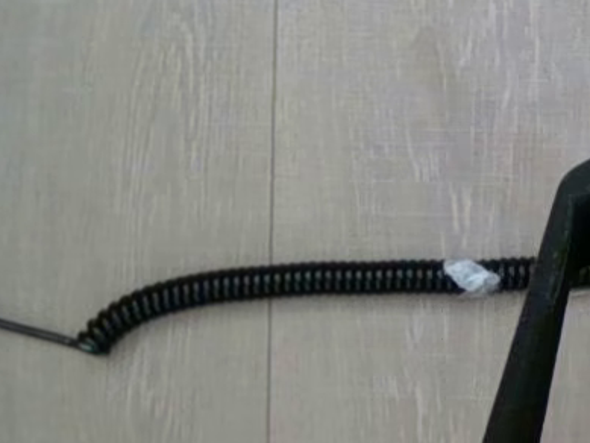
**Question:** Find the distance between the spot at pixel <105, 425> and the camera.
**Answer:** The distance between the lens and the spot at pixel <105, 425> is 66.8 cm.

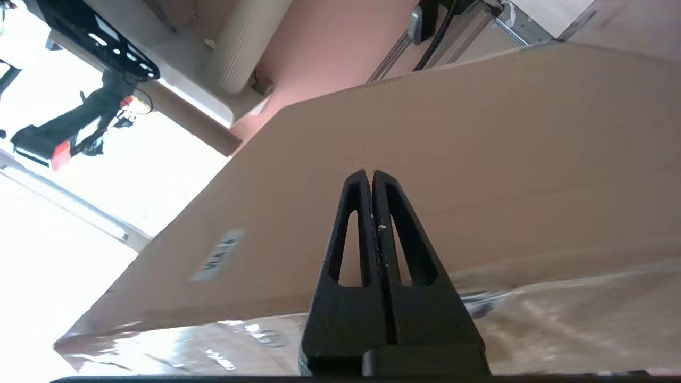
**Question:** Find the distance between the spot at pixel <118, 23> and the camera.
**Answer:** The distance between the lens and the spot at pixel <118, 23> is 97.2 cm.

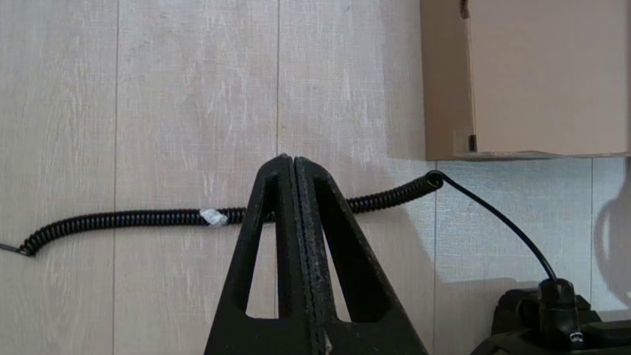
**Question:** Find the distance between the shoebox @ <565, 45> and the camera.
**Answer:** The distance between the lens and the shoebox @ <565, 45> is 68.9 cm.

